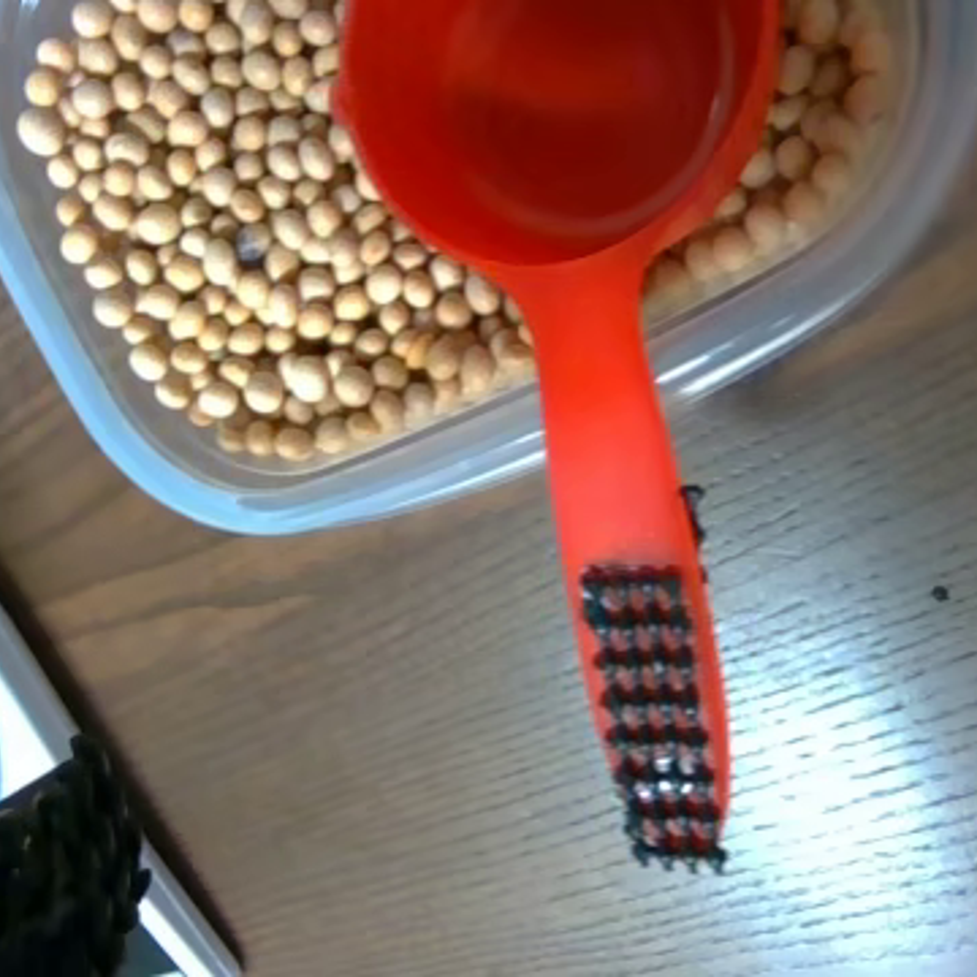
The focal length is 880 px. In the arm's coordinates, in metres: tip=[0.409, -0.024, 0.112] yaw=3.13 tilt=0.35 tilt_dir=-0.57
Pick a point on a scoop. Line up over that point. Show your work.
Scoop: pixel (554, 118)
Where the gripper would land: (617, 647)
Offset right in the picture ≈ -0.017 m
Offset up in the picture ≈ 0.080 m
Picture right, in the arm's axes = (cos(yaw), sin(yaw)) = (cos(3.13), sin(3.13)) = (-1.000, 0.012)
Picture up, in the arm's axes = (-sin(yaw), cos(yaw)) = (-0.012, -1.000)
Move = offset right × picture right + offset up × picture up = -0.017 × (-1.000, 0.012) + 0.080 × (-0.012, -1.000) = (0.016, -0.080) m
Goal = tip + move = (0.409, -0.024) + (0.016, -0.080) = (0.425, -0.104) m
Length of the move = √(0.016² + (-0.080)²) = 0.082 m
Already lined up (within 0.02 m)? 0.082 ≥ 0.02, so no
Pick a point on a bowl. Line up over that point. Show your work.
Bowl: pixel (259, 497)
Where the gripper would land: (617, 647)
Offset right in the picture ≈ -0.067 m
Offset up in the picture ≈ 0.016 m
Picture right, in the arm's axes = (cos(yaw), sin(yaw)) = (cos(3.13), sin(3.13)) = (-1.000, 0.012)
Picture up, in the arm's axes = (-sin(yaw), cos(yaw)) = (-0.012, -1.000)
Move = offset right × picture right + offset up × picture up = -0.067 × (-1.000, 0.012) + 0.016 × (-0.012, -1.000) = (0.067, -0.017) m
Goal = tip + move = (0.409, -0.024) + (0.067, -0.017) = (0.476, -0.041) m
Length of the move = √(0.067² + (-0.017)²) = 0.069 m
Already lined up (within 0.02 m)? 0.069 ≥ 0.02, so no
